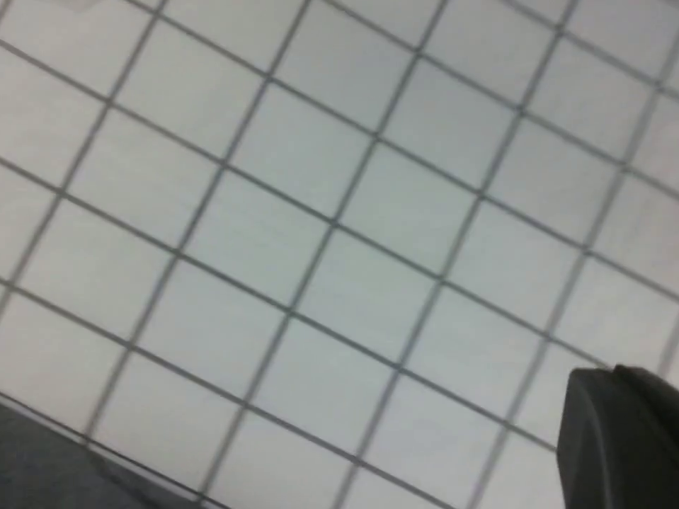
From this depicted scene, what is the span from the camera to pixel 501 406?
0.831ft

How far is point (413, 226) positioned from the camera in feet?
0.841

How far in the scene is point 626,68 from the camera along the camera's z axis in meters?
0.268

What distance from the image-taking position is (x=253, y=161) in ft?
0.838

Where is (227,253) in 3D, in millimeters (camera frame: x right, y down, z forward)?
(-44, 0, 253)

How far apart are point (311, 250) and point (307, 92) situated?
0.064 m

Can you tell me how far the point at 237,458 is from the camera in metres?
0.251

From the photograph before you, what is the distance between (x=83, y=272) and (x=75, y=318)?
18mm

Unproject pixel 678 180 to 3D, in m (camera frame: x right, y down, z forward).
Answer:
(0.141, -0.031, 0.264)

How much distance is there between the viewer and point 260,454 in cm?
25.2

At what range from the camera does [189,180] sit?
9.98 inches

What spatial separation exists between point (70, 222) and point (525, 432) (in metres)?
0.196

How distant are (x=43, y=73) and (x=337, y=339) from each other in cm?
15.4

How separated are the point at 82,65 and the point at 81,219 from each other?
60 mm

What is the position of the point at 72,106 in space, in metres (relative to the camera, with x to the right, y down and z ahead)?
(-0.103, -0.057, 0.253)

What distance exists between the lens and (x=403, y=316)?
0.834 feet

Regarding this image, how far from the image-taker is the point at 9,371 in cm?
24.9
